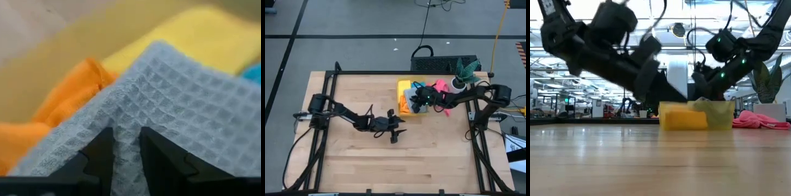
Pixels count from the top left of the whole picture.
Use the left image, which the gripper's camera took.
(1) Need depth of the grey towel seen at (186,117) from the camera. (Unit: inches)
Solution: 4.7 inches
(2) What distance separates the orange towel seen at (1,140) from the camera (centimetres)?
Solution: 11.6 centimetres
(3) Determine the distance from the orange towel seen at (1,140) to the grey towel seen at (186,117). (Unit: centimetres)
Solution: 11.4 centimetres
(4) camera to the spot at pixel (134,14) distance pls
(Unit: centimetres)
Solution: 24.7 centimetres
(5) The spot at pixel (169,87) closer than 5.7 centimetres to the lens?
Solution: no
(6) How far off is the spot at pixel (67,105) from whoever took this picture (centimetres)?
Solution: 13.3 centimetres
